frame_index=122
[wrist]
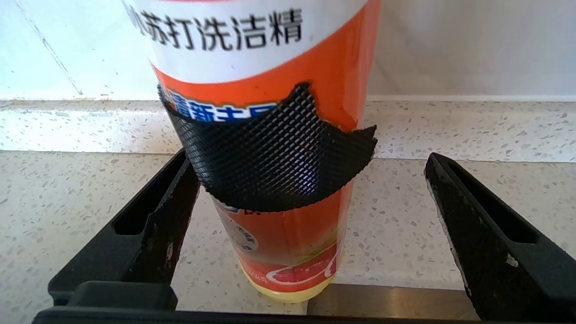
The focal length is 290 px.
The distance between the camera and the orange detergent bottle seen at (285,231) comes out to 0.09 m.
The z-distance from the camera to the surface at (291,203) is 0.08 m.
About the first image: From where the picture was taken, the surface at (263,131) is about 0.06 m away.
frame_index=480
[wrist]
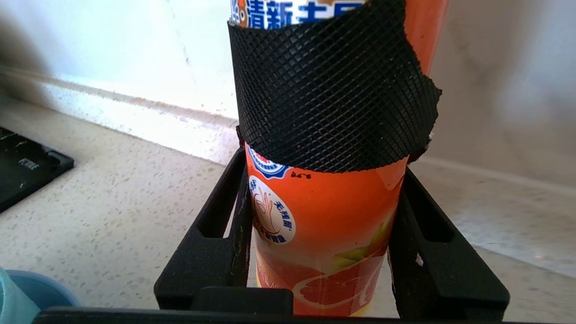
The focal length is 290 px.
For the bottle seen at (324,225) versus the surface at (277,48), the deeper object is the bottle seen at (324,225).
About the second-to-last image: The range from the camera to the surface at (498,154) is 0.21 m.
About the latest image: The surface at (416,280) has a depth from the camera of 0.08 m.
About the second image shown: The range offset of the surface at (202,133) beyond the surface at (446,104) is 0.10 m.
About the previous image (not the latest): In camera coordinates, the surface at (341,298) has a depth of 0.16 m.
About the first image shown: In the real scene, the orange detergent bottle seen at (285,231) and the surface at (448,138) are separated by 0.17 m, point to point.
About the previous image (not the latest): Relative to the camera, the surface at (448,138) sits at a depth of 0.20 m.
